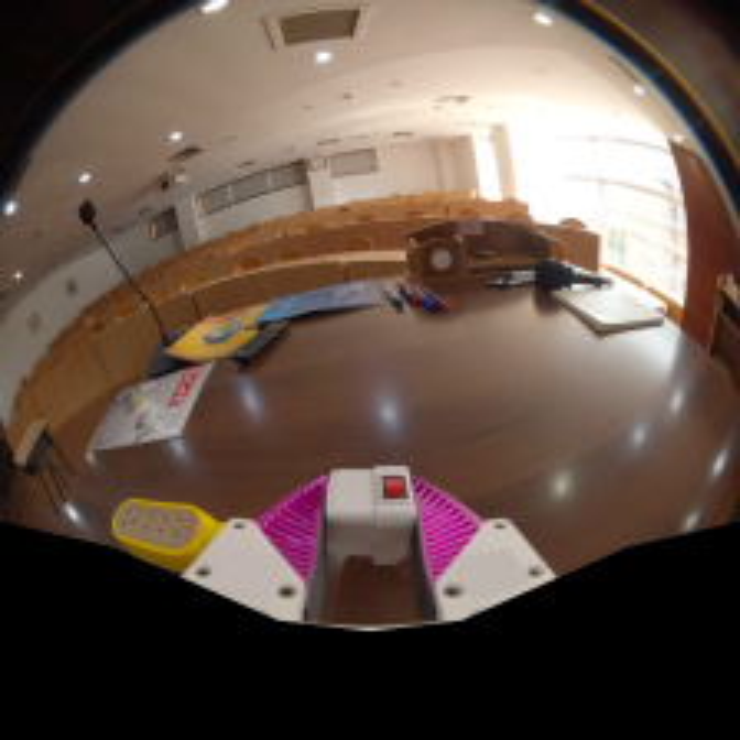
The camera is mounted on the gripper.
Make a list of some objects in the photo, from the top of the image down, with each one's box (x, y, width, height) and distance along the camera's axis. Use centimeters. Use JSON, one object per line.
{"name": "wooden desk organizer", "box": [406, 218, 152, 66], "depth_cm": 62.9}
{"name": "wooden chair", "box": [344, 235, 29, 16], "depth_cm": 265.0}
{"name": "black handheld microphone", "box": [535, 258, 76, 33], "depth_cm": 53.7}
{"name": "wooden chair", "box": [182, 274, 23, 17], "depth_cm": 351.3}
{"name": "blue magazine", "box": [258, 281, 122, 43], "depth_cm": 67.5}
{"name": "yellow booklet", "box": [168, 304, 100, 56], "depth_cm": 60.8}
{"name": "black remote control", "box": [231, 320, 56, 47], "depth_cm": 52.8}
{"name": "white magazine", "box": [89, 363, 122, 86], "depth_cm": 39.2}

